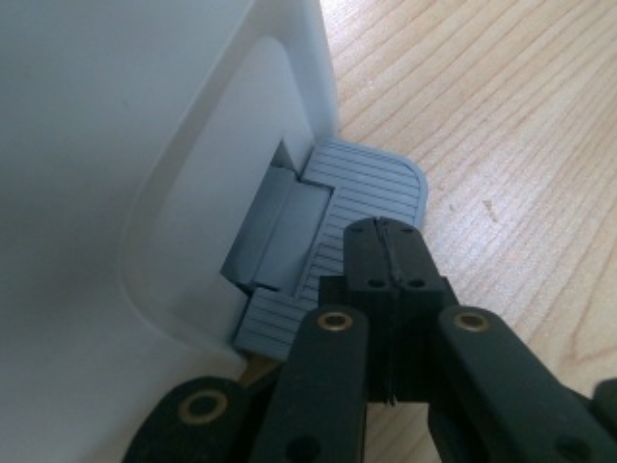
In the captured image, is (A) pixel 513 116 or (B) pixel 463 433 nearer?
(B) pixel 463 433

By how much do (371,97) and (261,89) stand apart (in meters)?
0.08

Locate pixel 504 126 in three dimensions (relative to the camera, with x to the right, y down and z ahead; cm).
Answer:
(6.6, -3.5, 13.6)

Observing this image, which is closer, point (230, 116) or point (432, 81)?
point (230, 116)

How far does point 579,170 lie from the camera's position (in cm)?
12.4

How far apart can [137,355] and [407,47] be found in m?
0.14

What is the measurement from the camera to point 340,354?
0.202 feet

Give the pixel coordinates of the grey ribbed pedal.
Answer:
[351,218]

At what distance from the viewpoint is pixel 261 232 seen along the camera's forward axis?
0.12m

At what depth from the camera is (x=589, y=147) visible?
0.414 ft

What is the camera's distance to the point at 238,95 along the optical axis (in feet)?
0.27

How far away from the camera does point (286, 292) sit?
10.0cm

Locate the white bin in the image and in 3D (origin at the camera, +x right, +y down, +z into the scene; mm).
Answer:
[72,193], at (-31, -5, 57)

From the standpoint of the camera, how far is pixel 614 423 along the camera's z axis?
0.05 meters

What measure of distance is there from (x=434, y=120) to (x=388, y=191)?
1.61 inches

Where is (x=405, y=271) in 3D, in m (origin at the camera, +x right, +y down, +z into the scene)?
(0.019, 0.008, 0.080)

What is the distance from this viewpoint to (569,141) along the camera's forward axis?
0.422 ft

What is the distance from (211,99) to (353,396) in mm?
54

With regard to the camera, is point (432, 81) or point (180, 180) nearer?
point (180, 180)
